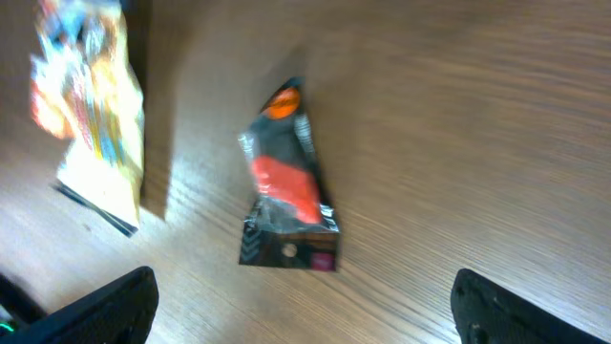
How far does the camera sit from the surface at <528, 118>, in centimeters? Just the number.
17
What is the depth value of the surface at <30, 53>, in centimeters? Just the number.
44
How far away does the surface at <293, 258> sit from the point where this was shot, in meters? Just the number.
0.25
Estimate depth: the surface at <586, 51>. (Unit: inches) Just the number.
6
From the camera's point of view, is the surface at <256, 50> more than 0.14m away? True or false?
true
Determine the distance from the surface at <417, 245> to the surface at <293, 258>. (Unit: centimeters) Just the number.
10
